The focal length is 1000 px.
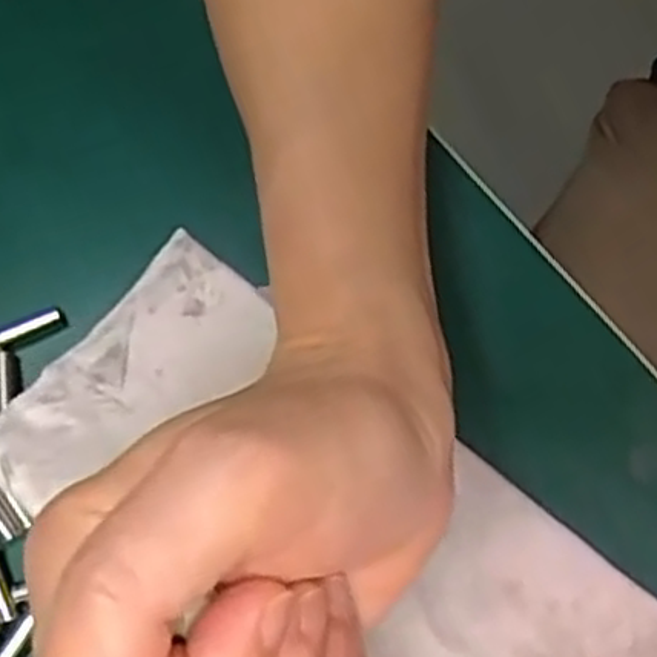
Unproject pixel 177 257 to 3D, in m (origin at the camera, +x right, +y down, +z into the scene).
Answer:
(-0.041, -0.019, 0.273)

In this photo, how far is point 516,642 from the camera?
0.818 ft

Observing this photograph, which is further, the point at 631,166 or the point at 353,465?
the point at 631,166

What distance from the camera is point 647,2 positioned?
1.534 feet

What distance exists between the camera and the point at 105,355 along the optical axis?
0.268m

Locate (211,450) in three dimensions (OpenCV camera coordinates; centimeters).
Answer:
(-1.9, 1.9, 15.9)

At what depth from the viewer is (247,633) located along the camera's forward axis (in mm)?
163

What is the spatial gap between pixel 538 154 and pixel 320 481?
1.516ft

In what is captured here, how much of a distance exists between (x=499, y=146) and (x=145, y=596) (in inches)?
18.43

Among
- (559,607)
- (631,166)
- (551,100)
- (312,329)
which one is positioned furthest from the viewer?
(551,100)

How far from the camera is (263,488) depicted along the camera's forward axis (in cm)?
15.7

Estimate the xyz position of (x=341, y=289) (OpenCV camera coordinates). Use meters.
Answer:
(0.003, -0.008, 0.205)

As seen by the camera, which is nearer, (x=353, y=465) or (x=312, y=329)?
(x=353, y=465)

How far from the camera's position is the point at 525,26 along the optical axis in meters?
0.524

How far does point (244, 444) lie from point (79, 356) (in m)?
0.121

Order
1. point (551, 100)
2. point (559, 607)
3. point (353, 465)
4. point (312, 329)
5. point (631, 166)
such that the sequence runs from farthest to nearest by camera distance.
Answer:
point (551, 100) → point (631, 166) → point (559, 607) → point (312, 329) → point (353, 465)

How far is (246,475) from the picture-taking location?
0.157 metres

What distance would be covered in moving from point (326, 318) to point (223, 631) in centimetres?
6.8

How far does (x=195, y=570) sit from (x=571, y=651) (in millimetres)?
132

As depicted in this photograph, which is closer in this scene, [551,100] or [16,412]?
[16,412]

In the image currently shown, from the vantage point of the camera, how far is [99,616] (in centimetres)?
14.6

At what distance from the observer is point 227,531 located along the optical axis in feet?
0.508
